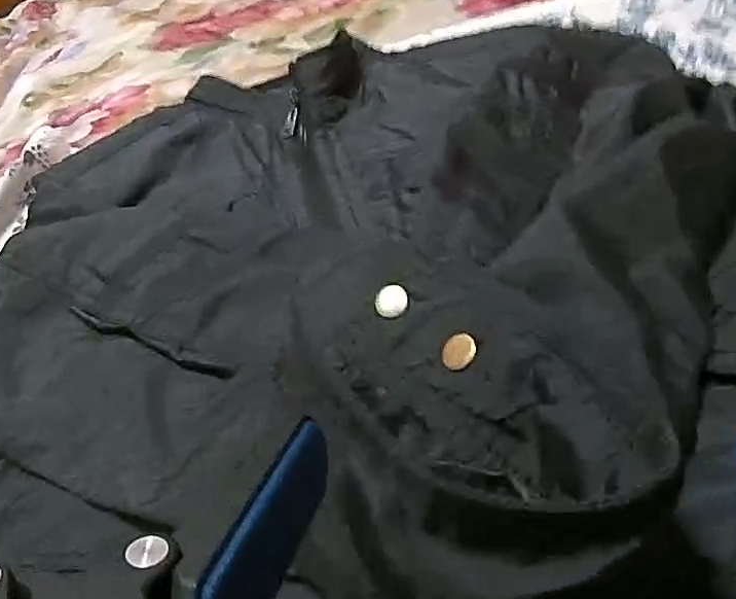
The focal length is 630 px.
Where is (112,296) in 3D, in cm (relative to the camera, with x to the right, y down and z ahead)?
(-13.9, 0.0, 32.3)

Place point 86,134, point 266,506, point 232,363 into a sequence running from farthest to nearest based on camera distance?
1. point 86,134
2. point 232,363
3. point 266,506

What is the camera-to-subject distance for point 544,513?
11.2cm

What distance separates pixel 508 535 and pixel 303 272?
0.200 m

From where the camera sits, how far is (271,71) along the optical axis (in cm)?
59.0

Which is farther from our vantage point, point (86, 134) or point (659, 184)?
point (86, 134)

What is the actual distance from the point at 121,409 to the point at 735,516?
0.789 feet

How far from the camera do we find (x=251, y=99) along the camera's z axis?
1.604 ft

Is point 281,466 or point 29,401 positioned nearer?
point 281,466

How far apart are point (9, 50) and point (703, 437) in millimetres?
1373

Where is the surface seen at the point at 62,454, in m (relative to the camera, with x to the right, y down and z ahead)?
(-0.139, 0.068, 0.252)

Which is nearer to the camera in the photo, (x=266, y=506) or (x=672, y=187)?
(x=266, y=506)

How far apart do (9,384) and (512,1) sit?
57.1 cm

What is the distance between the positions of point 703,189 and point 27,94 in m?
0.901

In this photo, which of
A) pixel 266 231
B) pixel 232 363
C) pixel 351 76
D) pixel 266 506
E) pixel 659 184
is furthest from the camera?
pixel 351 76

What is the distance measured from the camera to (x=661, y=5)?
494 millimetres

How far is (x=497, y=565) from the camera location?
120 millimetres

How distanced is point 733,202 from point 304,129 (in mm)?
293

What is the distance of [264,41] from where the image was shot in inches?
27.21

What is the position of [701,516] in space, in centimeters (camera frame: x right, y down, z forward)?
(8.5, 5.9, 14.3)

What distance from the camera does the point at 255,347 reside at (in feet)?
0.884

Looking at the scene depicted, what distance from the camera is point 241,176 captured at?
0.399 m

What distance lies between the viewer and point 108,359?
0.292 metres
